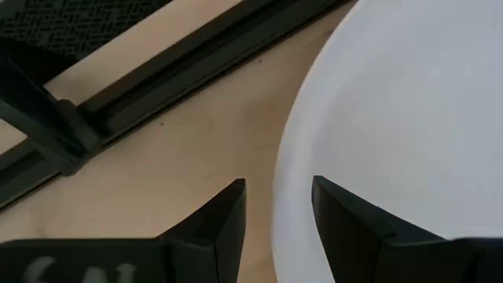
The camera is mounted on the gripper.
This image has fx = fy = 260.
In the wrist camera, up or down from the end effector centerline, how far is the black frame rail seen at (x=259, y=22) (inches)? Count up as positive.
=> 2.6
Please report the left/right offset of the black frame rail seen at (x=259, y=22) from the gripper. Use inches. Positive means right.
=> -0.3
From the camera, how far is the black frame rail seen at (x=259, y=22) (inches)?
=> 4.1
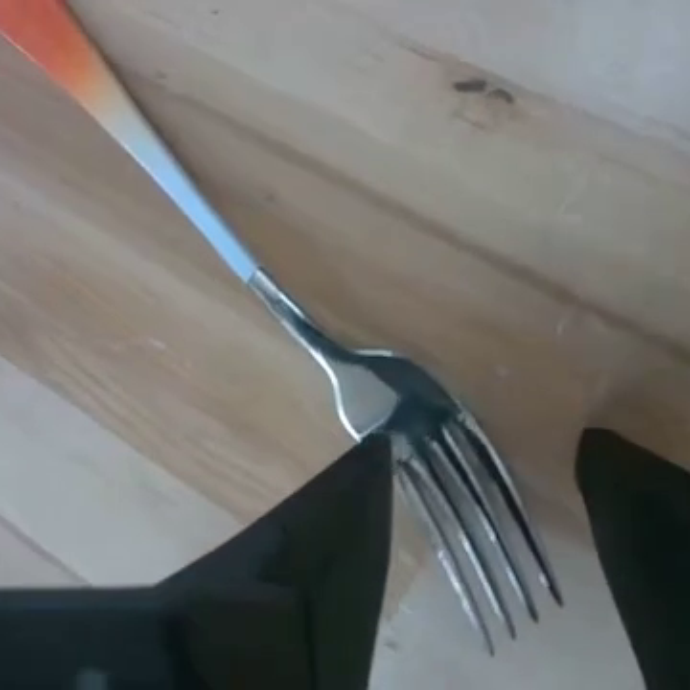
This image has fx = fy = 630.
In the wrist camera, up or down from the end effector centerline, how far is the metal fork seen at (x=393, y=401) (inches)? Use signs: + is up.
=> 0.3
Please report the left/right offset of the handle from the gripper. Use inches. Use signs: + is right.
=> -3.1
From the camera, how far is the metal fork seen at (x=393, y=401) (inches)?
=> 4.4
